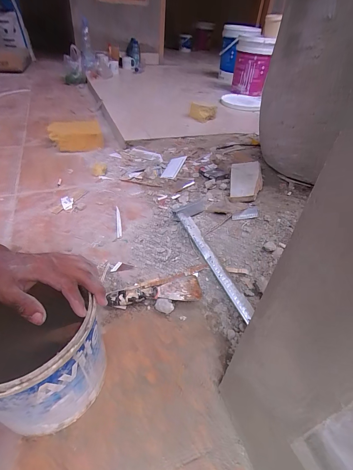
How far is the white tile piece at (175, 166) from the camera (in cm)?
97.2
